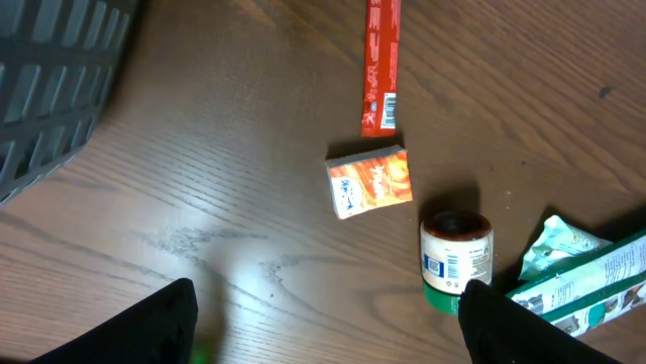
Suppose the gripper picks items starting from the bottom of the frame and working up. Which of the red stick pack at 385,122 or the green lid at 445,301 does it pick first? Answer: the green lid
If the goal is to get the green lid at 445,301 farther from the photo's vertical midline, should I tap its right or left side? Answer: left
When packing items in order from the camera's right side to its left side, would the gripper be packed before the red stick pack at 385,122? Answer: no
